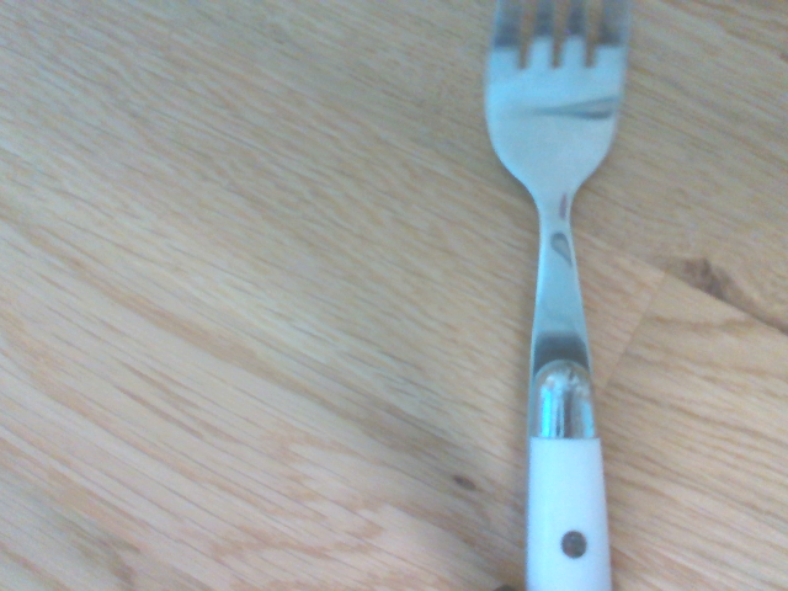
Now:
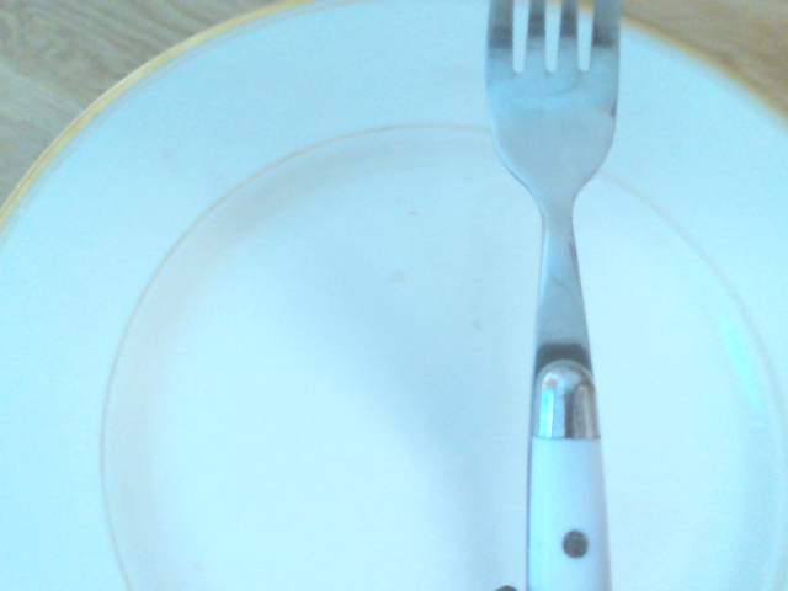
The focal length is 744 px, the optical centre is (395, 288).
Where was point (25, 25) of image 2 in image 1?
out of view
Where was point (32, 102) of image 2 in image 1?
out of view
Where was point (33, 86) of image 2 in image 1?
out of view
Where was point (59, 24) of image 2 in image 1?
out of view
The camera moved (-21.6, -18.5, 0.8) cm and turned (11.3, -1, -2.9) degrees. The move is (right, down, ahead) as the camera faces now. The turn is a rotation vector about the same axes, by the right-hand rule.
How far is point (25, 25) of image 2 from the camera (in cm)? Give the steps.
Same point in image 1: out of view, so can't triangulate
Depth by eye ≈ 24.7 cm
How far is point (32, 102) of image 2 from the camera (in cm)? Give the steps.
Same point in image 1: out of view, so can't triangulate
Depth by eye ≈ 24.1 cm
